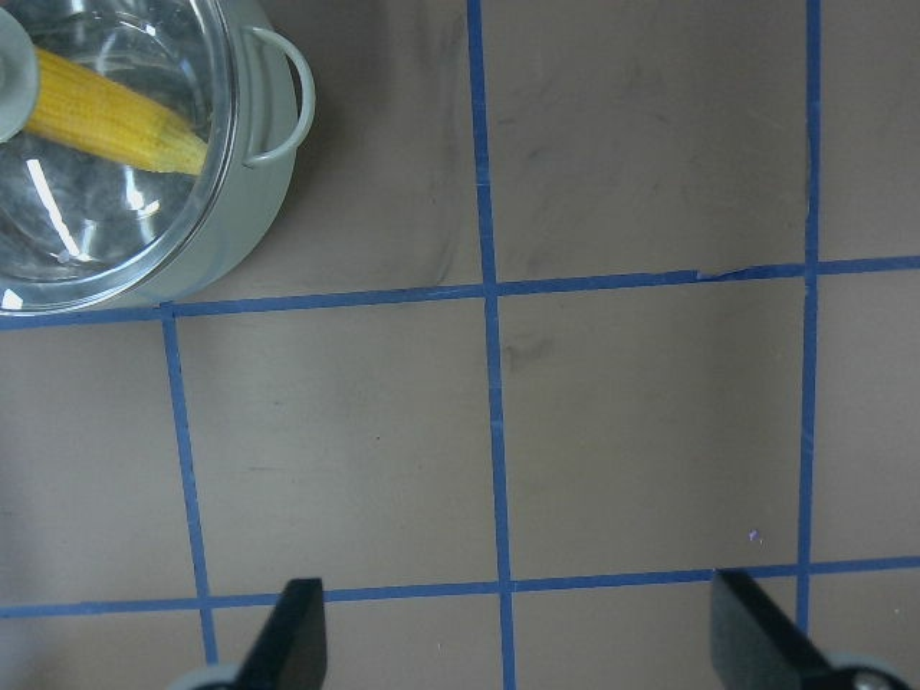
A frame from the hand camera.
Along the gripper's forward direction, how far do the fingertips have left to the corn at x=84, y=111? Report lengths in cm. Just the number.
25.7
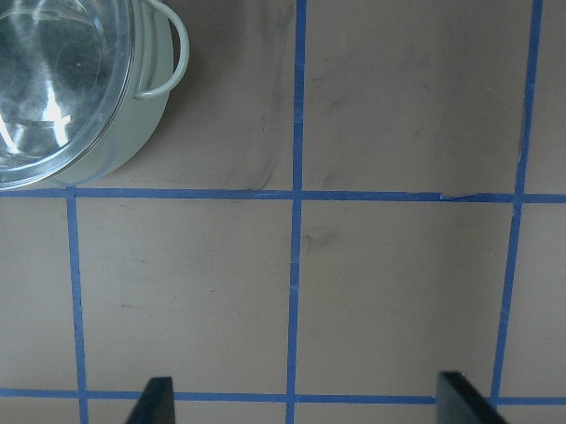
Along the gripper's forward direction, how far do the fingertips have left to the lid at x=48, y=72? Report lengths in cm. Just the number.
23.8
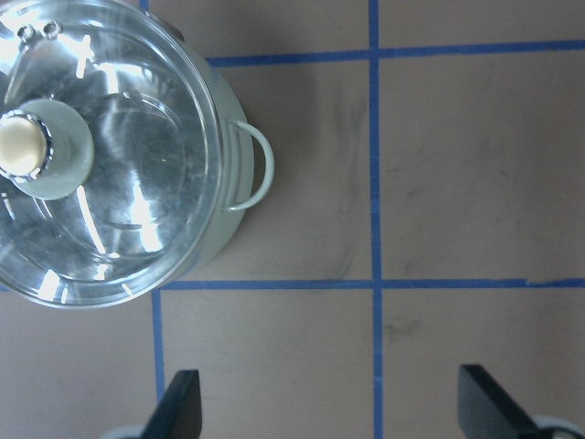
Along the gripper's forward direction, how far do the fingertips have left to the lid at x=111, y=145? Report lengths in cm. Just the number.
23.9
